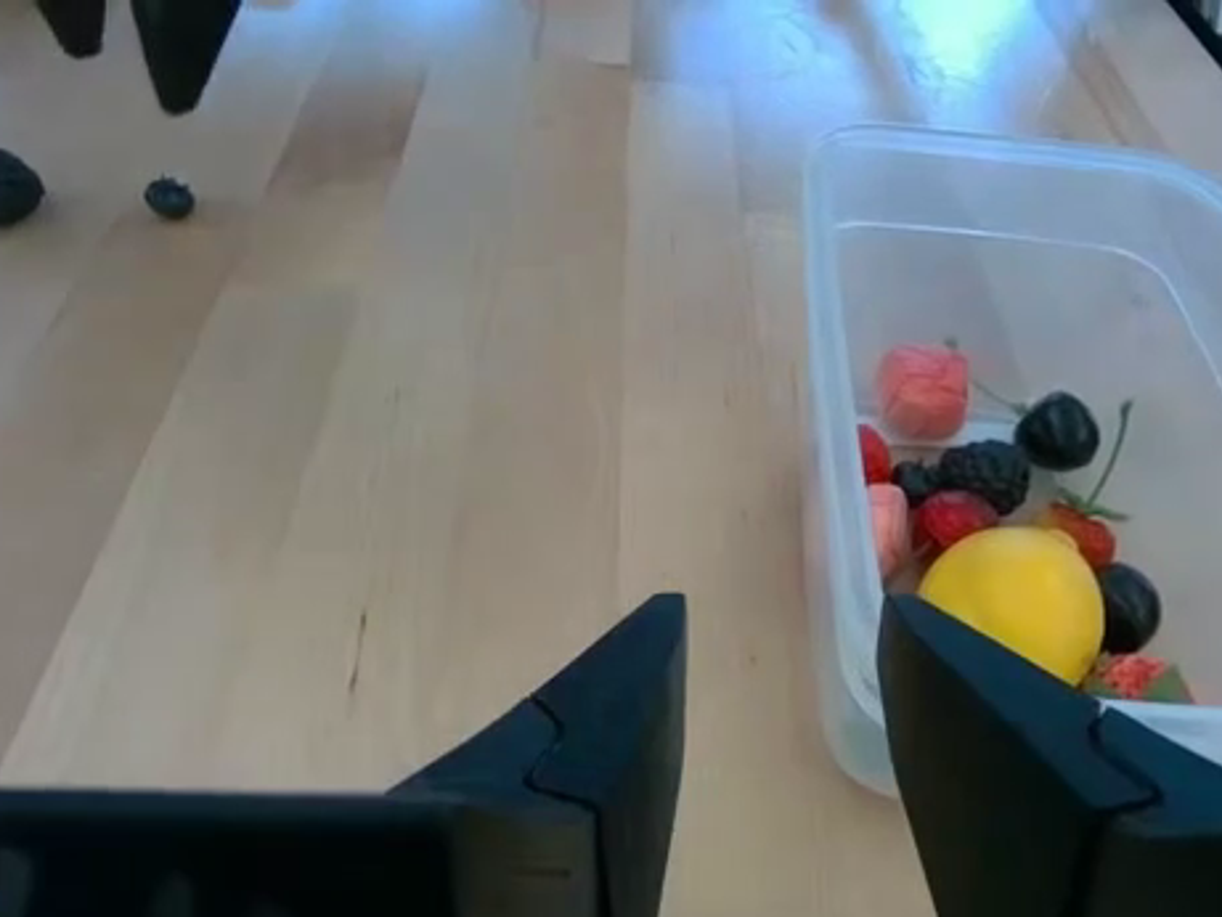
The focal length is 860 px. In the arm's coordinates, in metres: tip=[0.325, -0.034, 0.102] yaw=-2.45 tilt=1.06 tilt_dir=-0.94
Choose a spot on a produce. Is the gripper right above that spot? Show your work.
Produce: pixel (921, 372)
Where the gripper would land: (679, 897)
Offset right in the picture ≈ 0.078 m
Offset up in the picture ≈ 0.160 m
Picture right, in the arm's axes = (cos(yaw), sin(yaw)) = (cos(-2.45), sin(-2.45)) = (-0.770, -0.638)
Picture up, in the arm's axes = (-sin(yaw), cos(yaw)) = (0.638, -0.770)
Move = offset right · picture right + offset up · picture up = 0.078 · (-0.770, -0.638) + 0.160 · (0.638, -0.770) = (0.042, -0.173) m
Goal = tip + move = (0.325, -0.034) + (0.042, -0.173) = (0.367, -0.207) m
Length of the move = √(0.042² + (-0.173)²) = 0.178 m
Lined up (within 0.02 m)? 0.178 ≥ 0.02, so no
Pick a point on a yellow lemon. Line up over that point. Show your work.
Yellow lemon: pixel (1008, 581)
Where the gripper would land: (679, 897)
Offset right in the picture ≈ 0.084 m
Offset up in the picture ≈ 0.071 m
Picture right, in the arm's axes = (cos(yaw), sin(yaw)) = (cos(-2.45), sin(-2.45)) = (-0.770, -0.638)
Picture up, in the arm's axes = (-sin(yaw), cos(yaw)) = (0.638, -0.770)
Move = offset right · picture right + offset up · picture up = 0.084 · (-0.770, -0.638) + 0.071 · (0.638, -0.770) = (-0.019, -0.108) m
Goal = tip + move = (0.325, -0.034) + (-0.019, -0.108) = (0.306, -0.142) m
Length of the move = √((-0.019)² + (-0.108)²) = 0.110 m
Already lined up (within 0.02 m)? 0.110 ≥ 0.02, so no
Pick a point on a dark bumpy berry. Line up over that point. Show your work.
Dark bumpy berry: pixel (1, 189)
Where the gripper would land: (679, 897)
Offset right in the picture ≈ -0.254 m
Offset up in the picture ≈ 0.228 m
Picture right, in the arm's axes = (cos(yaw), sin(yaw)) = (cos(-2.45), sin(-2.45)) = (-0.770, -0.638)
Picture up, in the arm's axes = (-sin(yaw), cos(yaw)) = (0.638, -0.770)
Move = offset right · picture right + offset up · picture up = -0.254 · (-0.770, -0.638) + 0.228 · (0.638, -0.770) = (0.341, -0.014) m
Goal = tip + move = (0.325, -0.034) + (0.341, -0.014) = (0.666, -0.048) m
Length of the move = √(0.341² + (-0.014)²) = 0.341 m
Already lined up (within 0.02 m)? 0.341 ≥ 0.02, so no
